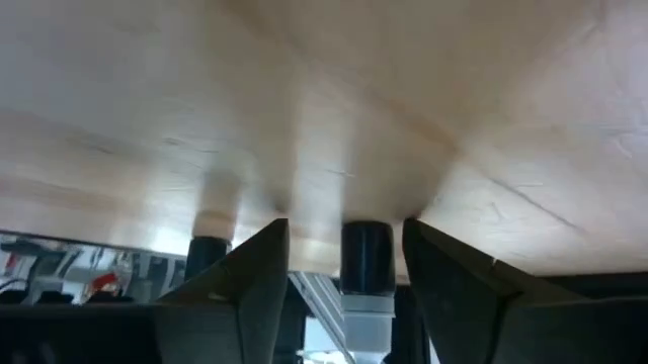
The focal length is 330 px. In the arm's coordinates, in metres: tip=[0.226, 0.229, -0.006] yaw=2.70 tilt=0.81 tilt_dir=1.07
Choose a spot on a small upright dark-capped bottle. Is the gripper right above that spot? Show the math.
Small upright dark-capped bottle: at (364, 265)
Going straight down, the gripper lands at: (354, 237)
Gap right in the picture ≈ 0.004 m
Gap up in the picture ≈ -0.002 m
Picture right, in the arm's axes = (cos(yaw), sin(yaw)) = (cos(2.70), sin(2.70)) = (-0.904, 0.427)
Picture up, in the arm's axes = (-sin(yaw), cos(yaw)) = (-0.427, -0.904)
Move = gap right · picture right + gap up · picture up = 0.004 · (-0.904, 0.427) + (-0.002) · (-0.427, -0.904) = (-0.003, 0.004) m
Target = tip + move = (0.226, 0.229) + (-0.003, 0.004) = (0.223, 0.233) m
Length of the move = √((-0.003)² + 0.004²) = 0.005 m
Lined up (within 0.02 m)? 0.005 < 0.02, so yes
